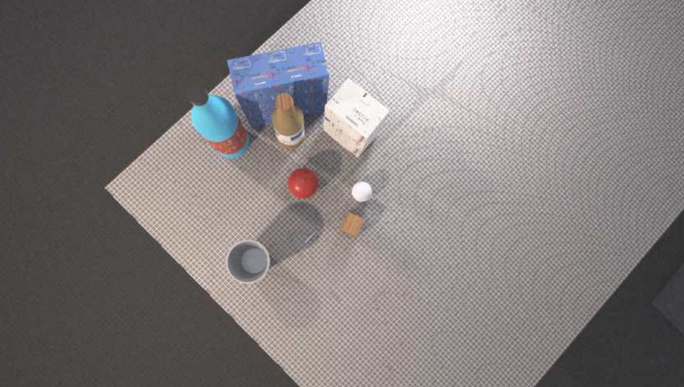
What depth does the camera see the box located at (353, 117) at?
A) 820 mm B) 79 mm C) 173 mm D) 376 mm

A

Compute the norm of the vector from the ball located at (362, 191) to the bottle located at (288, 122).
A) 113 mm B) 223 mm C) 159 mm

B

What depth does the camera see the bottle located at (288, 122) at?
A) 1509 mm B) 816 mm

B

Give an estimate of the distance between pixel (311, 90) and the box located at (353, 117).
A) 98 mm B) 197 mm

A

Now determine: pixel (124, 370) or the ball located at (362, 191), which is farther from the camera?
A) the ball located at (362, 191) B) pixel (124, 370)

B

